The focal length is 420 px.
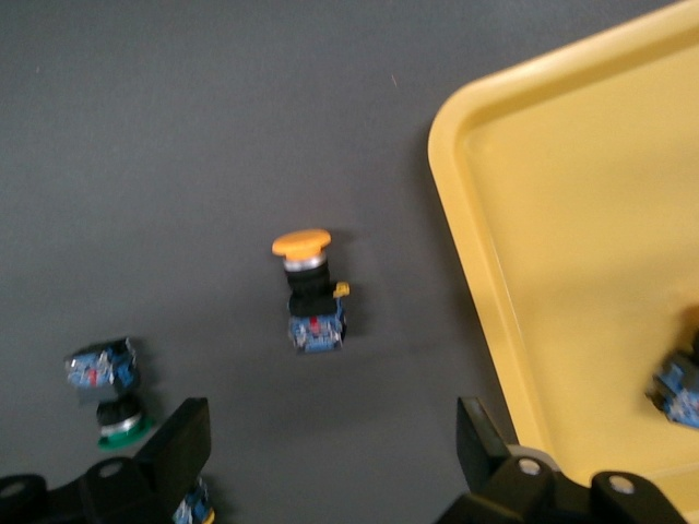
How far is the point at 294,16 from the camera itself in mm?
261

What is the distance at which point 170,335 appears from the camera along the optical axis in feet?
1.08

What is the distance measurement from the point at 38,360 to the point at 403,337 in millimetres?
300

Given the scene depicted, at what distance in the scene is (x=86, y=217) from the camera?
309 mm

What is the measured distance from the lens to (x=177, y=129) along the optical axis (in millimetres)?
286

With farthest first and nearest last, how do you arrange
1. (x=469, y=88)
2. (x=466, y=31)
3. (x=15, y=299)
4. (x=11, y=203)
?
1. (x=15, y=299)
2. (x=11, y=203)
3. (x=466, y=31)
4. (x=469, y=88)

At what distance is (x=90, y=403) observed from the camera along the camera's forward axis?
31.9 cm

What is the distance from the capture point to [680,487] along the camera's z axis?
305 mm

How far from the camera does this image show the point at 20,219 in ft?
1.03

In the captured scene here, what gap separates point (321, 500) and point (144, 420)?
0.525ft

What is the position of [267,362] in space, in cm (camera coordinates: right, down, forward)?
(-6.6, 7.7, 32.6)

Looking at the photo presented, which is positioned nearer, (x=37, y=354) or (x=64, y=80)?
(x=64, y=80)

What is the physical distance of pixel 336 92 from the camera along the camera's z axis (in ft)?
0.89

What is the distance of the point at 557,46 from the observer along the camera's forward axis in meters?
0.25

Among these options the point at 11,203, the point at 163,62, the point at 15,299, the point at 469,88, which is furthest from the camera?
the point at 15,299

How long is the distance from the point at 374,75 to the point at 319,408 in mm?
245

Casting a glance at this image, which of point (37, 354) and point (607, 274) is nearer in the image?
point (607, 274)

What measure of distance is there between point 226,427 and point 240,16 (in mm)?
303

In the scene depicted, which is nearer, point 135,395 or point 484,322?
point 484,322

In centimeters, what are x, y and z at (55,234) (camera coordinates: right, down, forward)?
(-22.4, -2.2, 31.5)

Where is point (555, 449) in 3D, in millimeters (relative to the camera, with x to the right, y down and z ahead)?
(153, 140, 317)

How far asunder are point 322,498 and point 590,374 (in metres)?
0.23

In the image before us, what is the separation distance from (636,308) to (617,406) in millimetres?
76
